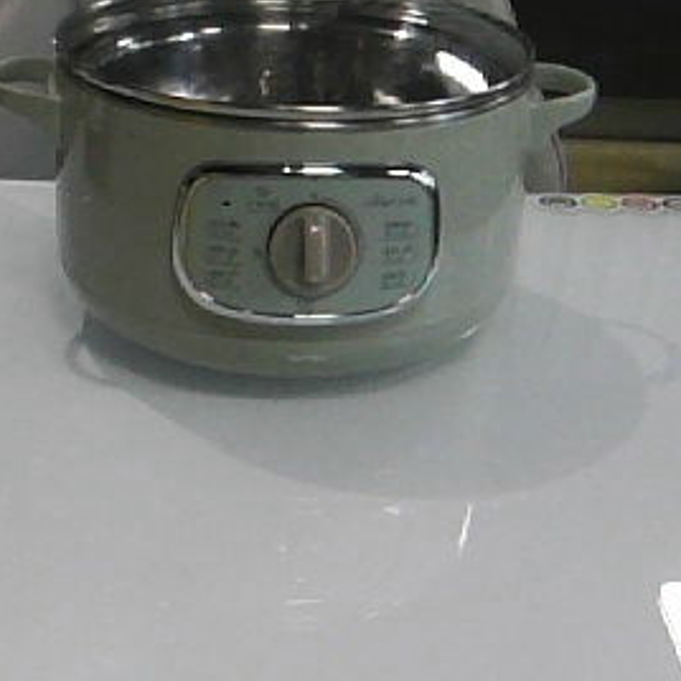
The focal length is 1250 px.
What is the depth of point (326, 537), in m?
0.516
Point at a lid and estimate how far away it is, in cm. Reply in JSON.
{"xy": [433, 64], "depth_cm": 59.5}
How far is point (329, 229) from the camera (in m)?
0.544
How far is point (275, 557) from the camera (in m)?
0.503
